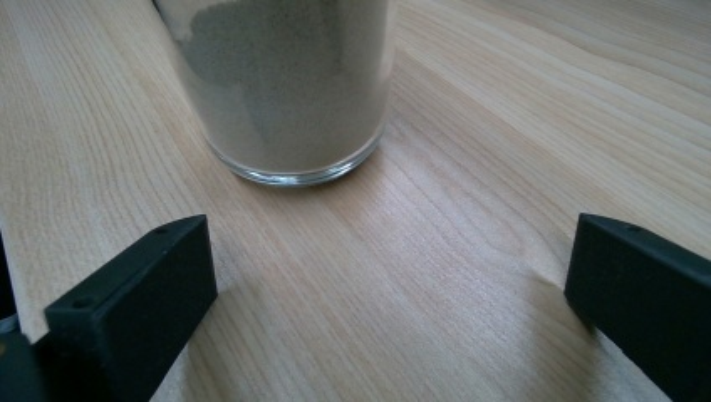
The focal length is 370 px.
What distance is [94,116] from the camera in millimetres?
95

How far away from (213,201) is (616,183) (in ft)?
0.30

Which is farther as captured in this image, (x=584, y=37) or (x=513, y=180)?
(x=584, y=37)

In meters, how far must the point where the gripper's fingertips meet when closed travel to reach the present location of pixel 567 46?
0.09

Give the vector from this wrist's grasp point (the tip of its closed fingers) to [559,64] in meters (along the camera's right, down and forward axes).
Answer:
(0.056, -0.050, 0.003)

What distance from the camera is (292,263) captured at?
0.07 metres

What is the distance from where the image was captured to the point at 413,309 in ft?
0.22

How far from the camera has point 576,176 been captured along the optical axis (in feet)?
0.28

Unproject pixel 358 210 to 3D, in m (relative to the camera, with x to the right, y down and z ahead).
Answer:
(0.001, 0.002, 0.080)

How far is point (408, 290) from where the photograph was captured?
6.9 centimetres

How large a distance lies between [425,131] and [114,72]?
0.303 feet

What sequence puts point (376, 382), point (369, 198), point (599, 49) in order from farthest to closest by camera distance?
point (599, 49) → point (369, 198) → point (376, 382)

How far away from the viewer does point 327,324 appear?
6.5cm

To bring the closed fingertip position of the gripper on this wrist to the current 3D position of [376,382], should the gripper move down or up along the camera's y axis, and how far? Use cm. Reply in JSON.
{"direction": "down", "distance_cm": 2.3}

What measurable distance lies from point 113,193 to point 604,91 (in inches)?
5.28

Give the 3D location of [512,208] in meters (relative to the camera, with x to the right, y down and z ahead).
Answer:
(0.035, 0.002, 0.081)

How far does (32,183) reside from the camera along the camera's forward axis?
0.267 ft

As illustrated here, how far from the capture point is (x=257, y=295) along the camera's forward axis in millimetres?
67

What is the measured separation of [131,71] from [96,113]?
1.9 centimetres

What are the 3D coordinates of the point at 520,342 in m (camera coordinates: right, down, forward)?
(0.029, 0.025, 0.063)

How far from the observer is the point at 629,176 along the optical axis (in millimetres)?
87

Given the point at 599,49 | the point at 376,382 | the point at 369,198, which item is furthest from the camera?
the point at 599,49

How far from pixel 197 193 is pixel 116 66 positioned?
6.1cm

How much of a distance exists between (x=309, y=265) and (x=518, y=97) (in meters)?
0.08

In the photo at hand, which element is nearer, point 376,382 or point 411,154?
point 376,382

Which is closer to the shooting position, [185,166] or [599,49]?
[185,166]

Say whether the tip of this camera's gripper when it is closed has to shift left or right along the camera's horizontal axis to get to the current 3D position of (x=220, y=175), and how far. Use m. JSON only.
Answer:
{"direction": "left", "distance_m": 0.039}
